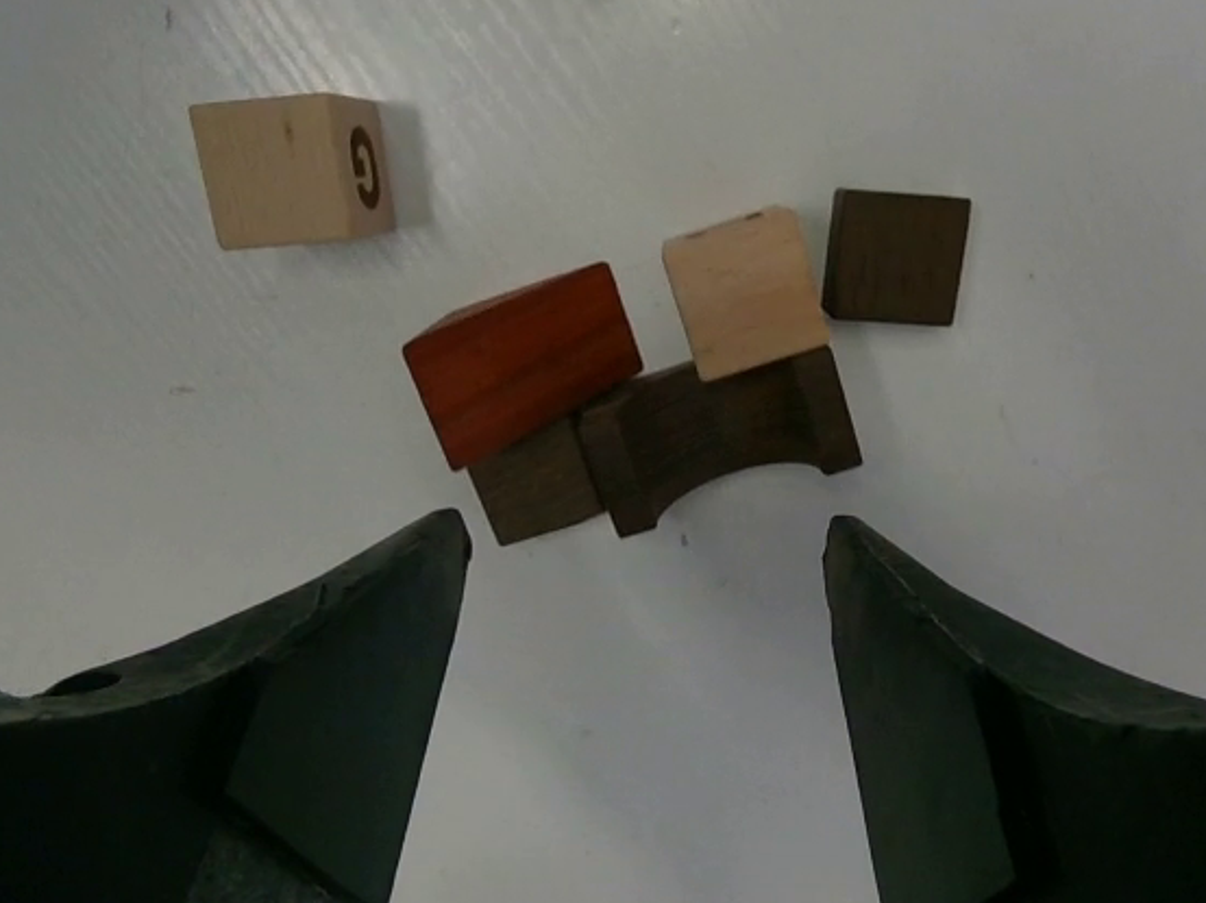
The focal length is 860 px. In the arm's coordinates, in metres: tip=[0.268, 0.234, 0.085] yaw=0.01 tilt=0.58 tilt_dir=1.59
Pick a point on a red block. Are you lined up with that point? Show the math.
Red block: pixel (521, 360)
Going straight down, the gripper lands at: (653, 435)
Error right in the picture ≈ -0.031 m
Error up in the picture ≈ 0.018 m
Picture right, in the arm's axes = (cos(yaw), sin(yaw)) = (cos(0.01), sin(0.01)) = (1.000, 0.010)
Picture up, in the arm's axes = (-sin(yaw), cos(yaw)) = (-0.010, 1.000)
Move = error right × picture right + error up × picture up = -0.031 × (1.000, 0.010) + 0.018 × (-0.010, 1.000) = (-0.031, 0.018) m
New position = tip + move = (0.268, 0.234) + (-0.031, 0.018) = (0.237, 0.252) m
Length of the move = √((-0.031)² + 0.018²) = 0.036 m
Lined up (within 0.02 m)? 0.036 ≥ 0.02, so no
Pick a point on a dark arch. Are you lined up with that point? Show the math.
Dark arch: pixel (721, 436)
Going straight down, the gripper lands at: (653, 435)
Error right in the picture ≈ 0.016 m
Error up in the picture ≈ -0.003 m
Picture right, in the arm's axes = (cos(yaw), sin(yaw)) = (cos(0.01), sin(0.01)) = (1.000, 0.010)
Picture up, in the arm's axes = (-sin(yaw), cos(yaw)) = (-0.010, 1.000)
Move = error right × picture right + error up × picture up = 0.016 × (1.000, 0.010) + (-0.003) × (-0.010, 1.000) = (0.016, -0.003) m
New position = tip + move = (0.268, 0.234) + (0.016, -0.003) = (0.284, 0.231) m
Length of the move = √(0.016² + (-0.003)²) = 0.016 m
Lined up (within 0.02 m)? 0.016 < 0.02, so yes
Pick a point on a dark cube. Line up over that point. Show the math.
Dark cube: pixel (897, 255)
Going straight down, the gripper lands at: (653, 435)
Error right in the picture ≈ 0.055 m
Error up in the picture ≈ 0.041 m
Picture right, in the arm's axes = (cos(yaw), sin(yaw)) = (cos(0.01), sin(0.01)) = (1.000, 0.010)
Picture up, in the arm's axes = (-sin(yaw), cos(yaw)) = (-0.010, 1.000)
Move = error right × picture right + error up × picture up = 0.055 × (1.000, 0.010) + 0.041 × (-0.010, 1.000) = (0.055, 0.042) m
New position = tip + move = (0.268, 0.234) + (0.055, 0.042) = (0.323, 0.276) m
Length of the move = √(0.055² + 0.042²) = 0.069 m
Lined up to begin with (within 0.02 m)? 0.069 ≥ 0.02, so no
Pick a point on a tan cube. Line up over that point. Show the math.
Tan cube: pixel (292, 170)
Going straight down, the gripper lands at: (653, 435)
Error right in the picture ≈ -0.074 m
Error up in the picture ≈ 0.061 m
Picture right, in the arm's axes = (cos(yaw), sin(yaw)) = (cos(0.01), sin(0.01)) = (1.000, 0.010)
Picture up, in the arm's axes = (-sin(yaw), cos(yaw)) = (-0.010, 1.000)
Move = error right × picture right + error up × picture up = -0.074 × (1.000, 0.010) + 0.061 × (-0.010, 1.000) = (-0.075, 0.060) m
New position = tip + move = (0.268, 0.234) + (-0.075, 0.060) = (0.193, 0.294) m
Length of the move = √((-0.075)² + 0.060²) = 0.096 m
Lined up to begin with (within 0.02 m)? 0.096 ≥ 0.02, so no
